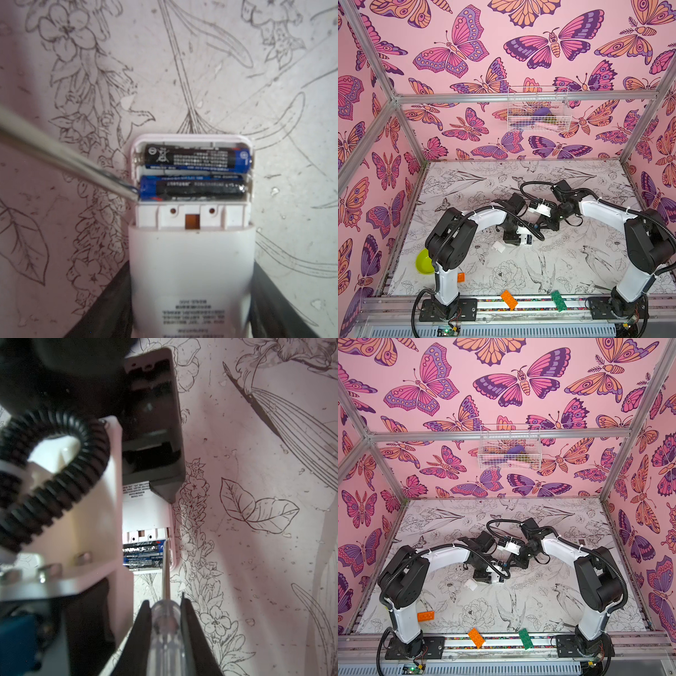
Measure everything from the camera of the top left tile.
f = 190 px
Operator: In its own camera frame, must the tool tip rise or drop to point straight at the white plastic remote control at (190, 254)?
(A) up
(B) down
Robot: A
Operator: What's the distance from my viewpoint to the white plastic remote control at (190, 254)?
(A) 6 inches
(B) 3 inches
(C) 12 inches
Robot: B
